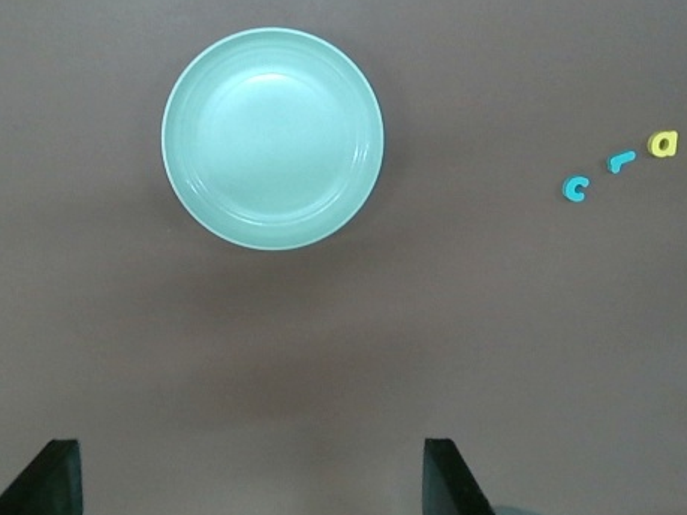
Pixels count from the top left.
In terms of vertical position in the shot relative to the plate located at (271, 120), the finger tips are further down.
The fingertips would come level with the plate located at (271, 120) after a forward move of 378mm.
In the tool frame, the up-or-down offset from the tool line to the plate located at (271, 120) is 132mm up.
